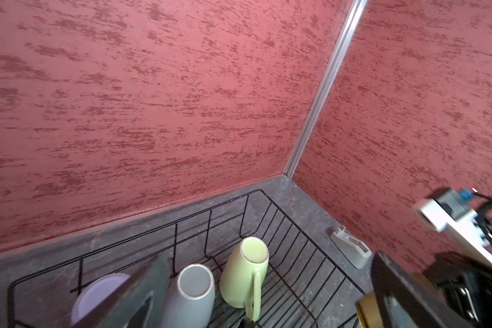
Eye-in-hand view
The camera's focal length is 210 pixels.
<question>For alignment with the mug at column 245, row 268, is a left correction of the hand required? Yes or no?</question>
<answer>Yes</answer>
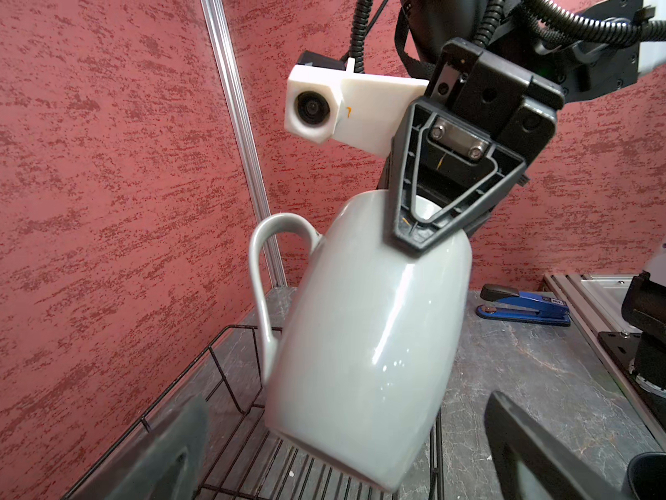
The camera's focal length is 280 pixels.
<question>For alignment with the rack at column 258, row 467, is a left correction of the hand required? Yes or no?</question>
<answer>Yes</answer>
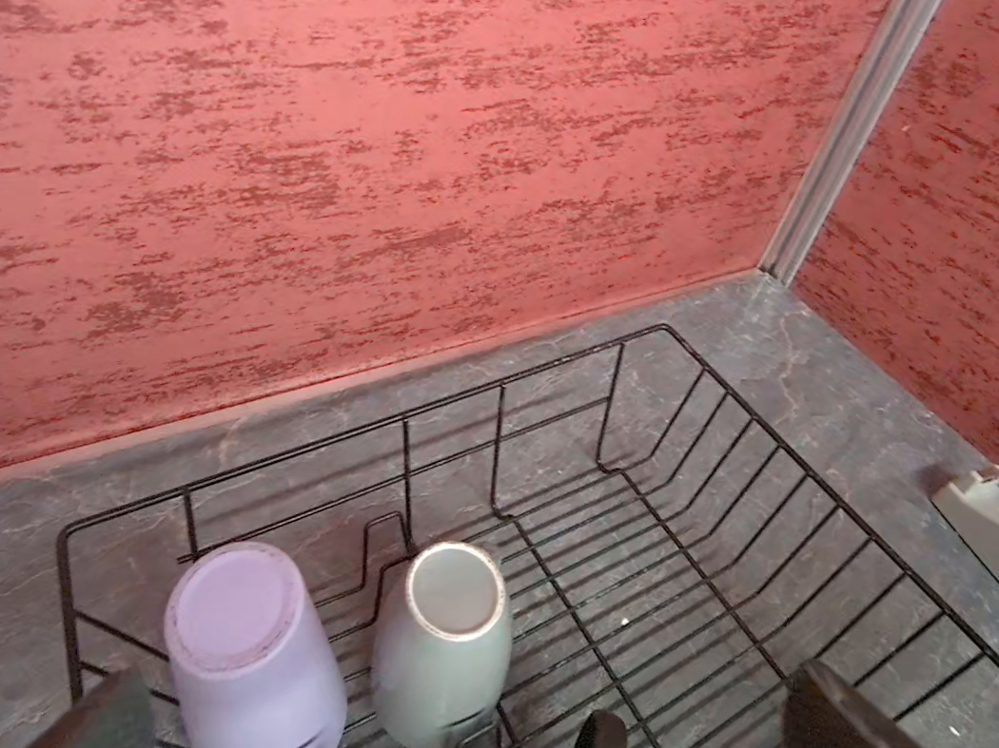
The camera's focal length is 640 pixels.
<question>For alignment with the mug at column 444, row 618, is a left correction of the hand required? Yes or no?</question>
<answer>Yes</answer>
